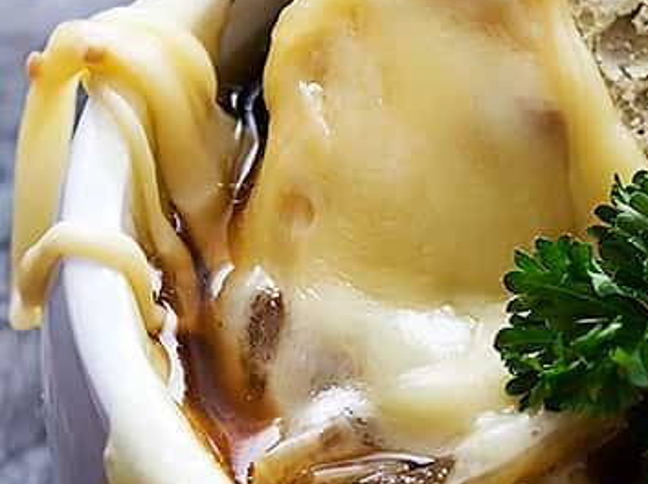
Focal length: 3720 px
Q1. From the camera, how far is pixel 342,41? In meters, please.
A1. 0.388 meters.

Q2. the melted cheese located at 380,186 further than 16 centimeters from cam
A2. Yes.

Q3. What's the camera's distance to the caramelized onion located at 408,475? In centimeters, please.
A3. 37.1 centimeters.

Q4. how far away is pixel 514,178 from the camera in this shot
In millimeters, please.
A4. 383 millimeters.

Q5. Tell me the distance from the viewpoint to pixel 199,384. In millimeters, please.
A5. 380 millimeters.

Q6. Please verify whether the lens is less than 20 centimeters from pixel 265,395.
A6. No.

